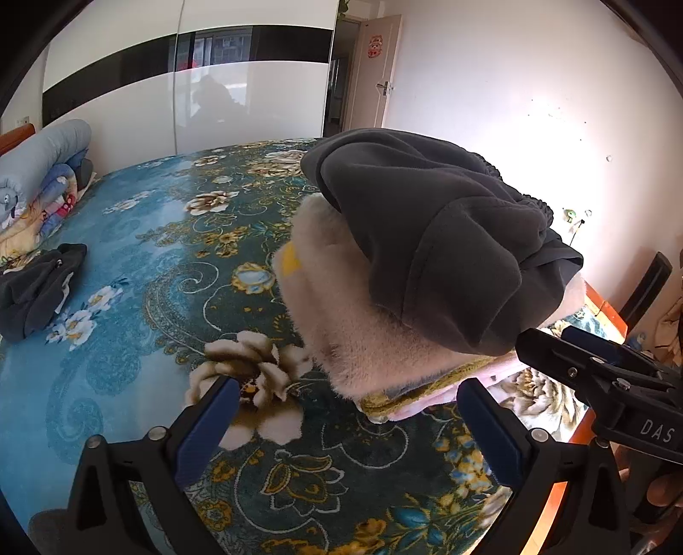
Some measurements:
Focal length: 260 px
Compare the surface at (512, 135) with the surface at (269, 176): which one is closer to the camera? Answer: The surface at (269, 176).
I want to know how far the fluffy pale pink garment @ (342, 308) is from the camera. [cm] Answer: Approx. 14.0 centimeters.
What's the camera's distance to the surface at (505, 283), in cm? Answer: Approx. 8.1 centimeters.
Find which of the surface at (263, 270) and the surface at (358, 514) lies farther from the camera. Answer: The surface at (263, 270).
